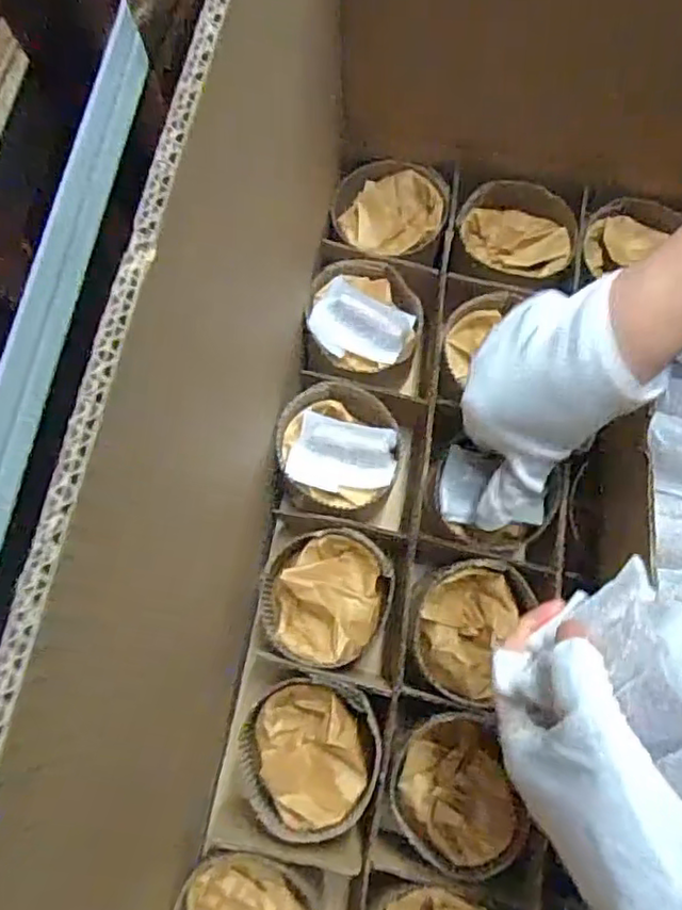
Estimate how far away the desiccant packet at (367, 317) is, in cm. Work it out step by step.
Edge pixels: (313, 302), (406, 356)
Real size ≈ 7.7 cm
Size in the image = √((406 − 313)² + (356 − 302)²) = 108 px
Focal length ≈ 670 px
Depth = focal length × real size / size in the image = 670 × 7.7 / 108 = 47.8 cm
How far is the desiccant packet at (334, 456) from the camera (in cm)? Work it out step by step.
Edge pixels: (292, 445), (396, 470)
Real size ≈ 7.2 cm
Size in the image = √((396 − 292)² + (470 − 445)²) = 107 px
Depth = focal length × real size / size in the image = 670 × 7.2 / 107 = 45.1 cm
